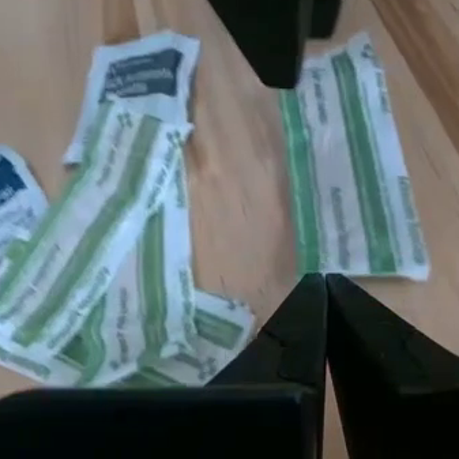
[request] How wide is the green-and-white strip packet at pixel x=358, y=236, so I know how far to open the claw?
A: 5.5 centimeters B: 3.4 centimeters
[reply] B
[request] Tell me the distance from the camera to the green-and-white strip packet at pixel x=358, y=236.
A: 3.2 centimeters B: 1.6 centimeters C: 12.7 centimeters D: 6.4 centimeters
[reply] C
